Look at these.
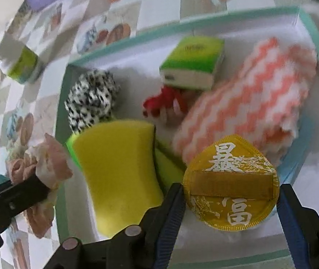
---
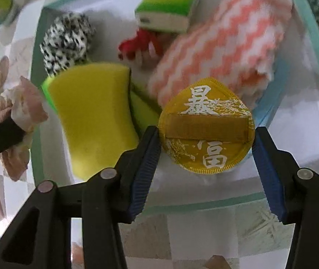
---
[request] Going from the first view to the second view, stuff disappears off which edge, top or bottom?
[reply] Top.
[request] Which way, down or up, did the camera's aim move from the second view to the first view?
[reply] Up.
